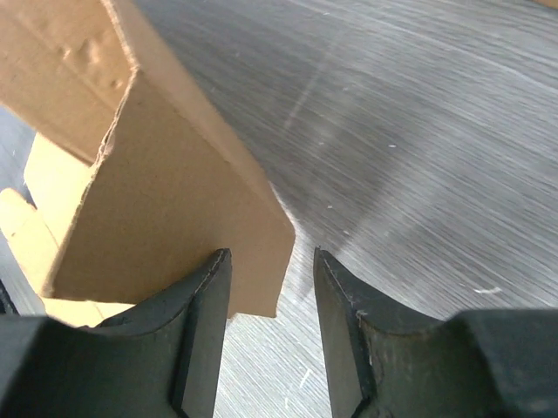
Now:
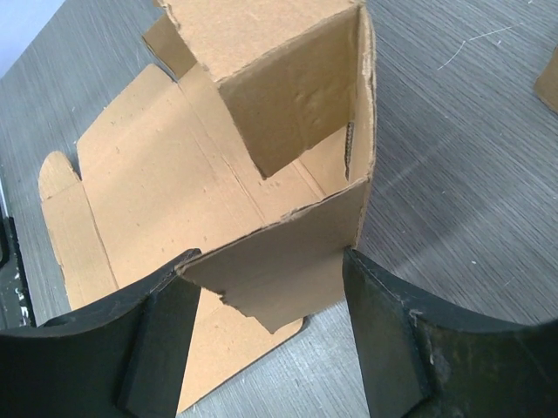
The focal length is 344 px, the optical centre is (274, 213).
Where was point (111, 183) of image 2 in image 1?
[60, 201]
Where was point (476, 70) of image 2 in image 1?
out of view
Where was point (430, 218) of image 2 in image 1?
[337, 122]
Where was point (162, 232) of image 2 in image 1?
hidden
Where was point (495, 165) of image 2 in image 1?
[383, 46]
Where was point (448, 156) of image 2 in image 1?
[338, 54]
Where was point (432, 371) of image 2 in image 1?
on the gripper
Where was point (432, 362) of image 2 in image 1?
on the gripper
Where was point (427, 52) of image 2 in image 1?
out of view
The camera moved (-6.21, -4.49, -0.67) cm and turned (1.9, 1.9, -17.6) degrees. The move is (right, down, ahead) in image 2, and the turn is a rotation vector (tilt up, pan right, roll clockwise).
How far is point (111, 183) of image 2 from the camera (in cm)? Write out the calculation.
In image 1: (60, 201)
Lens distortion: small
Corrected for the turn = (60, 201) rotated by (-1.9, -1.9, 17.6) degrees = (57, 145)
Parallax in x = 57 - 111 = -54 px
Pixels from centre = 57 - 274 = -217 px
Depth = (focal length * move right - pixels from centre * move ahead) / parallax = (344 * (-6.21) - (-217) * (-0.67)) / (-54) = (-2136.24 - 145.39) / (-54) = -2281.63 / (-54) = 42.3 cm
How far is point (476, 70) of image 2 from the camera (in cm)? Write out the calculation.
In image 1: out of view, so can't triangulate
Depth ~ 25.9 cm
